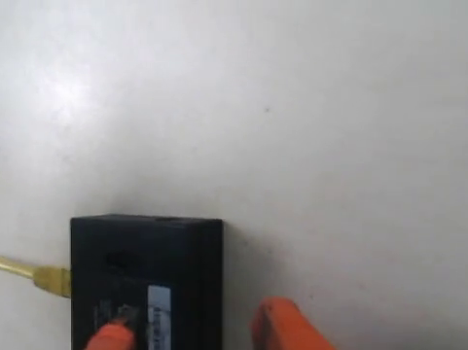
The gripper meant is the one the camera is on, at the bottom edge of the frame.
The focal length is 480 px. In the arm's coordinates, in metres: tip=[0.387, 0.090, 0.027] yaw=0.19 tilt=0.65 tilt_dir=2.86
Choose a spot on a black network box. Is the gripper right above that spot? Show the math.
Black network box: pixel (152, 264)
Going straight down, the gripper lands at: (282, 306)
Gap right in the image ≈ -0.036 m
Gap up in the image ≈ 0.013 m
Image right, in the arm's axes = (cos(yaw), sin(yaw)) = (cos(0.19), sin(0.19)) = (0.982, 0.189)
Image up, in the arm's axes = (-sin(yaw), cos(yaw)) = (-0.189, 0.982)
Move = gap right · image right + gap up · image up = -0.036 · (0.982, 0.189) + 0.013 · (-0.189, 0.982) = (-0.038, 0.006) m
New position = tip + move = (0.387, 0.090) + (-0.038, 0.006) = (0.349, 0.096) m
Distance to move = √((-0.038)² + 0.006²) = 0.038 m
Lined up (within 0.02 m)? 0.038 ≥ 0.02, so no
